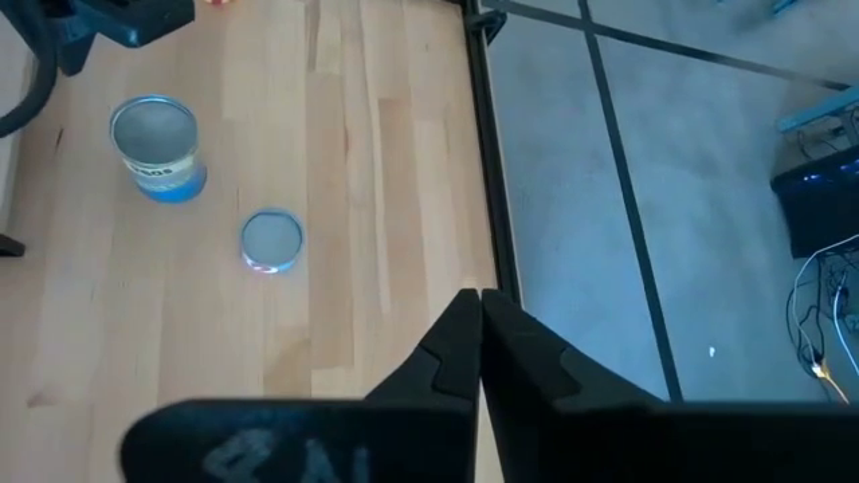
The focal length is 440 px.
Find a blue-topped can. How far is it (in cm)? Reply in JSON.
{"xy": [153, 122], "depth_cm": 37.7}
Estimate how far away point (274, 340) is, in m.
0.457
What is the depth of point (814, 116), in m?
2.467
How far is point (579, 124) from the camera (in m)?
1.948
